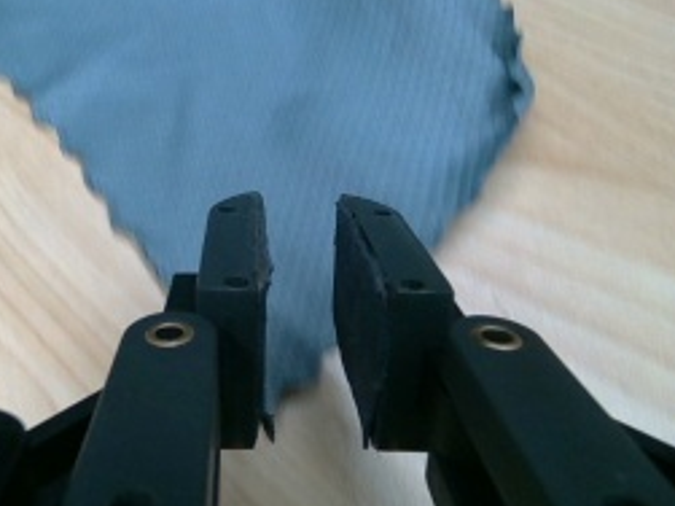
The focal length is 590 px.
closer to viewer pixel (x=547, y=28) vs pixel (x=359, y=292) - pixel (x=359, y=292)
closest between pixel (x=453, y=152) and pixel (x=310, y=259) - pixel (x=310, y=259)
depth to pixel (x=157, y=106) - 0.147 m
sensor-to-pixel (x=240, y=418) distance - 0.078 m
